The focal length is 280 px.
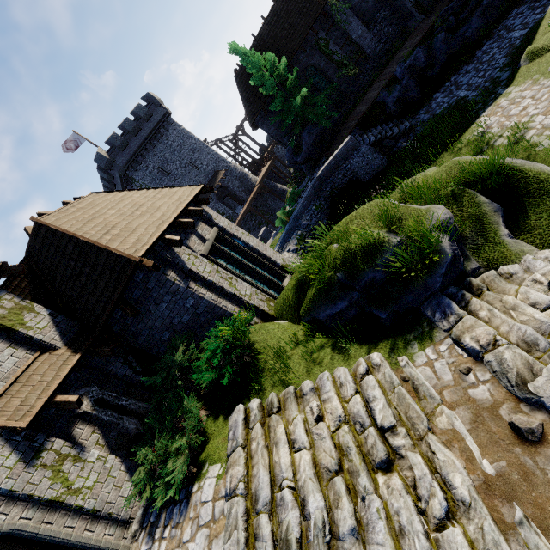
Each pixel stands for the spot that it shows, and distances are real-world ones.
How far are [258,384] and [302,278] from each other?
131 inches

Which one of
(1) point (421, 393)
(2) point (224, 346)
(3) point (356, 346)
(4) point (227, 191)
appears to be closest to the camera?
(1) point (421, 393)

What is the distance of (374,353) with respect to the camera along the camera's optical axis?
5496 millimetres

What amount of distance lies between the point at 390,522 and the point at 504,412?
2.02 metres

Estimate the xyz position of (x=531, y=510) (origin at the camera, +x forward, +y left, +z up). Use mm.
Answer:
(2893, -2698, -2472)

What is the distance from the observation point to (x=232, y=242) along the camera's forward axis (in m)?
11.2

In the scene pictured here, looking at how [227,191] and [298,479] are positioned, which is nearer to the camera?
[298,479]

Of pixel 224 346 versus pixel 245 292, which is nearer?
pixel 224 346

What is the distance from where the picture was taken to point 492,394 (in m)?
3.84

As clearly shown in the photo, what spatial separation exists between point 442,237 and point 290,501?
5.10 meters

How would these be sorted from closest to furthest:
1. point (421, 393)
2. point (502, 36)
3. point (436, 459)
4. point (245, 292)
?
point (436, 459) → point (421, 393) → point (245, 292) → point (502, 36)

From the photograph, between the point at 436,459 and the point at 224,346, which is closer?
the point at 436,459

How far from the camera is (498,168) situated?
6.37m

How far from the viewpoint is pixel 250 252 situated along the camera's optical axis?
1145 centimetres

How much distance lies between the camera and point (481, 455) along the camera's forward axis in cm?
346

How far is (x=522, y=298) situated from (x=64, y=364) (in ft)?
32.2

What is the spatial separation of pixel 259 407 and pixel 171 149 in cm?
3765

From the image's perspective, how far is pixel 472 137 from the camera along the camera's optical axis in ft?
36.0

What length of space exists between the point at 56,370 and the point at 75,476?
7.80ft

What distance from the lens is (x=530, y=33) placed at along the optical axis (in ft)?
37.9

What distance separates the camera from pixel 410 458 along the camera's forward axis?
3721 millimetres

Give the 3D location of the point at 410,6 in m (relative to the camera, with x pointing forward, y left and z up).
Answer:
(18.30, -9.01, 17.87)

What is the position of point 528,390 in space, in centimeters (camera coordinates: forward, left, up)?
(351, -323, -147)
